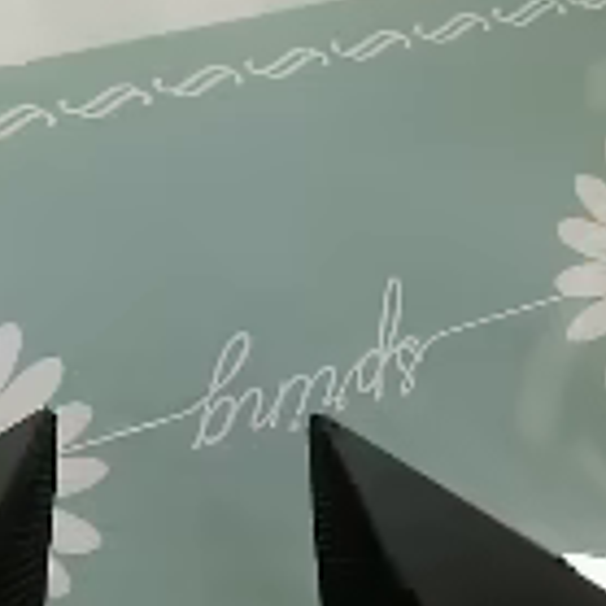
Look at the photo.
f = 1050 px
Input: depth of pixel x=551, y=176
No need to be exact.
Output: 429 millimeters.
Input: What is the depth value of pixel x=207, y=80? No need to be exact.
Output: 368 millimeters.
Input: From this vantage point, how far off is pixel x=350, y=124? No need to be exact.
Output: 391 millimeters.
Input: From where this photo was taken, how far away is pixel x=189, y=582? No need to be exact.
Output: 377 millimeters.
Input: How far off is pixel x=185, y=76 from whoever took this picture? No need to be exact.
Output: 365 millimeters.
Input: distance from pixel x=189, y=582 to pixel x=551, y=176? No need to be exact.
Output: 212 millimeters.
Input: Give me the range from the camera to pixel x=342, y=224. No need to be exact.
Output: 392 millimeters.
